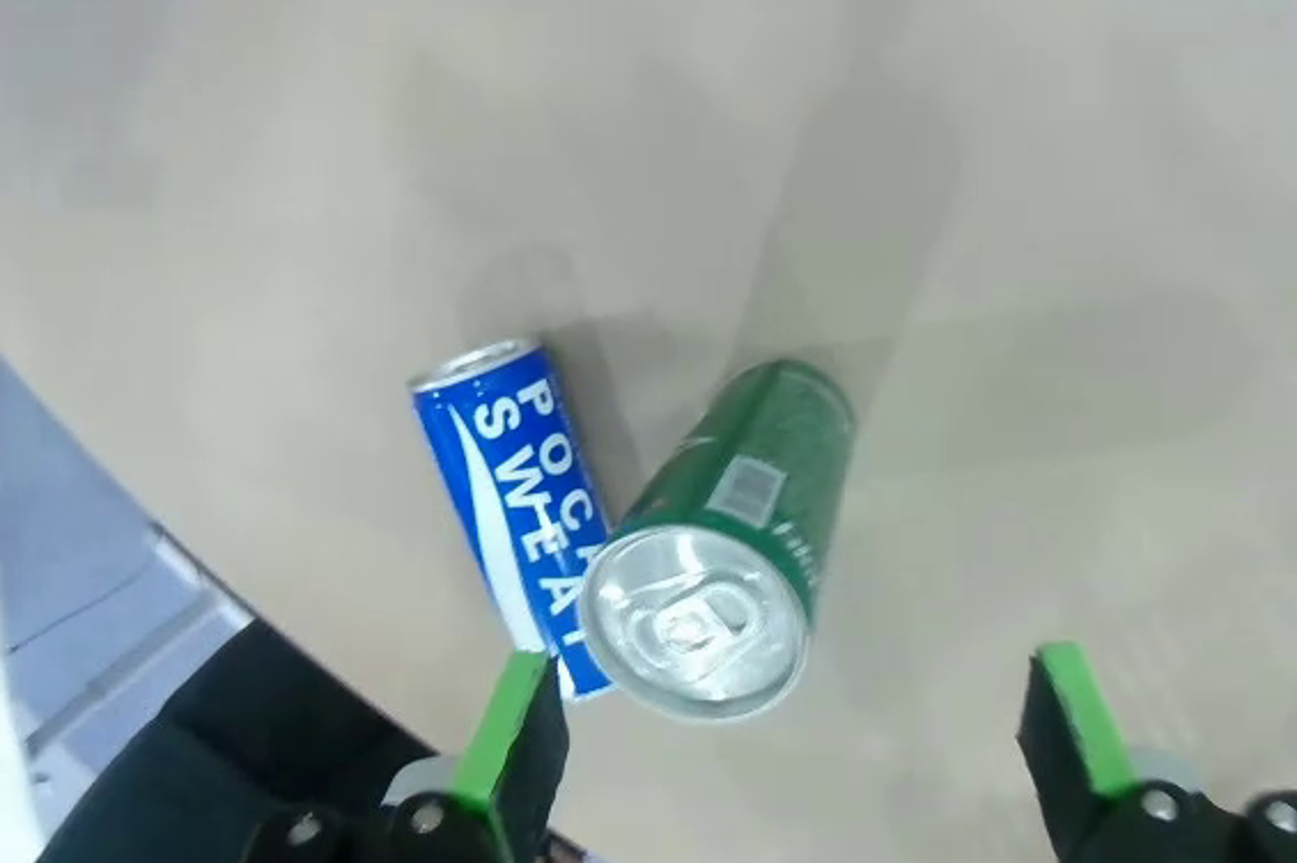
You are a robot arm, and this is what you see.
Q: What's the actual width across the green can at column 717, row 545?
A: 46 mm
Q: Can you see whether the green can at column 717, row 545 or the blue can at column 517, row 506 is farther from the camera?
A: The blue can
